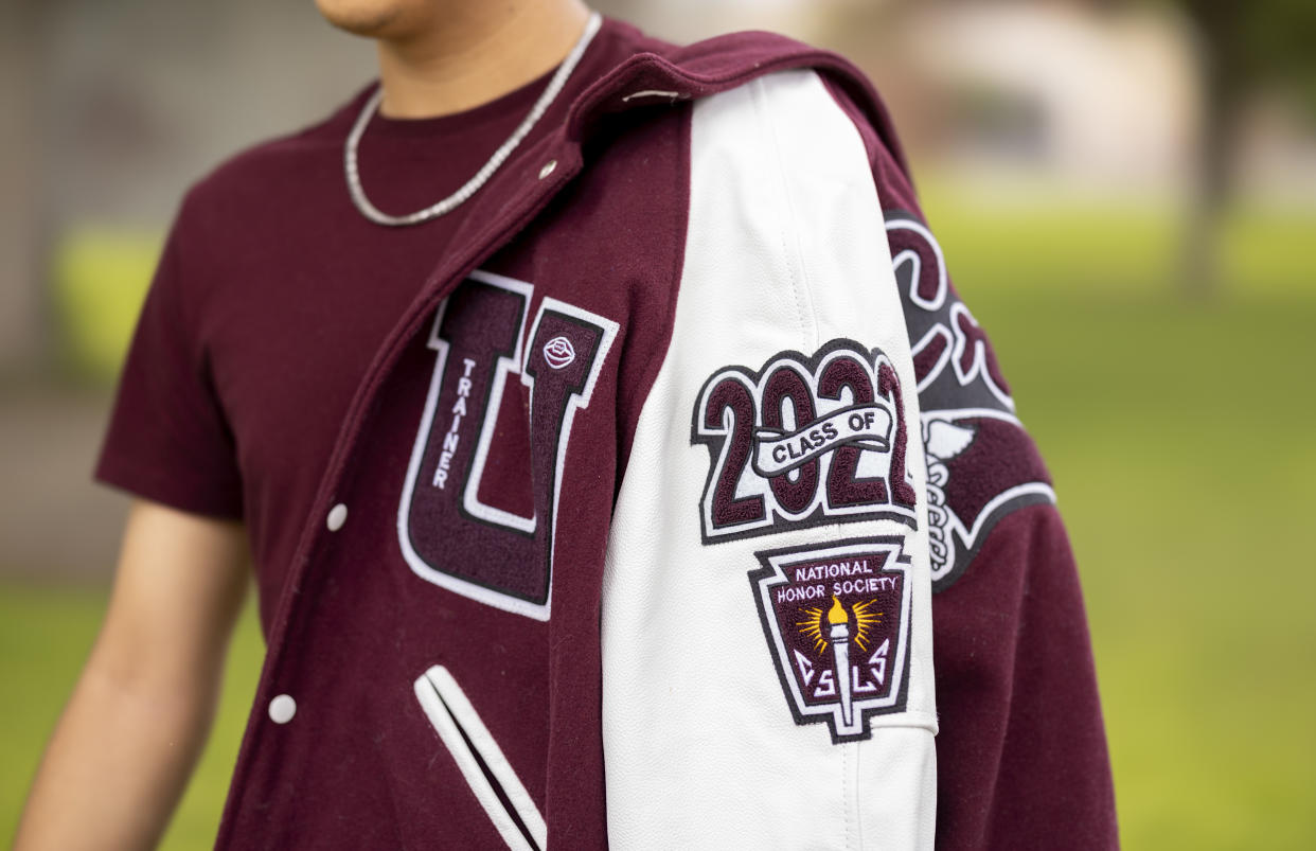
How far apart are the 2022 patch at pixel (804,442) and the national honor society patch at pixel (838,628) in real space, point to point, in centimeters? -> 10.2 centimeters
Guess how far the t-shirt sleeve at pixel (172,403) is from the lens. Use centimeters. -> 141.6 centimeters
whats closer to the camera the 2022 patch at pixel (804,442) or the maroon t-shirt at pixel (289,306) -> the 2022 patch
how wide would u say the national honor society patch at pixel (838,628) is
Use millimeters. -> 105 millimeters
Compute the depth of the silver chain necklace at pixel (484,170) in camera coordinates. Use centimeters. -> 131.3 centimeters
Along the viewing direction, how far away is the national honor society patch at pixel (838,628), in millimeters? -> 1058 millimeters
